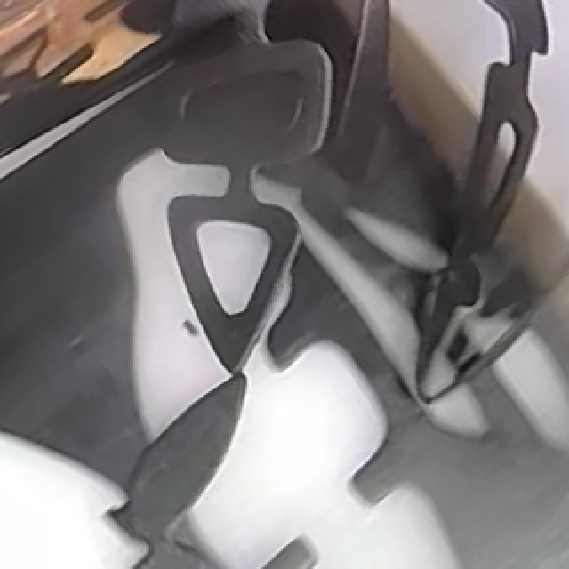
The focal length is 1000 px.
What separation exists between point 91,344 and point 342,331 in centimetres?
7.6

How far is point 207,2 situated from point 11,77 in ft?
0.333

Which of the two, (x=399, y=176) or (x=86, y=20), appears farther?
(x=86, y=20)

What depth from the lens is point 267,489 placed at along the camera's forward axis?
11.75 inches

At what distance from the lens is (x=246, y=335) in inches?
11.89

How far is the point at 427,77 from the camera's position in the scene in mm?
315

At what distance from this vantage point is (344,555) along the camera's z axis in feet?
0.973

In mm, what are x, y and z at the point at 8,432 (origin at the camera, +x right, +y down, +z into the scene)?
(-82, 44, 298)

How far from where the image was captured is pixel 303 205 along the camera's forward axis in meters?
0.308

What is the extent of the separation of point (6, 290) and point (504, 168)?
0.158 m

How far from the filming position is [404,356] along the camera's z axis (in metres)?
0.306

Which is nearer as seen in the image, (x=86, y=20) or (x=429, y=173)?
(x=429, y=173)

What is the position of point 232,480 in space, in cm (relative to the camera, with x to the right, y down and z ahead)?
(-1.6, 5.8, 29.8)

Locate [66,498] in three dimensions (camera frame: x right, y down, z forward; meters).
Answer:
(-0.064, 0.063, 0.295)

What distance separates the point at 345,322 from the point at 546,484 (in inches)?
3.01

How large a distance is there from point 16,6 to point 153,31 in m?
0.050

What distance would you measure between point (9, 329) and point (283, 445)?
0.299ft

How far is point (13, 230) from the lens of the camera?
314 mm

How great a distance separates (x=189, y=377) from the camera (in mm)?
302

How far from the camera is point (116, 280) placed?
0.305 metres
